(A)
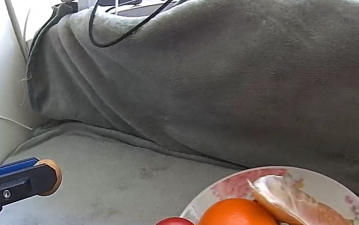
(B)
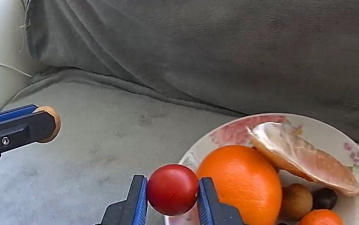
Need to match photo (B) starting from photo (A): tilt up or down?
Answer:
down
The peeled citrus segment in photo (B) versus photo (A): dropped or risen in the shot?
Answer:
risen
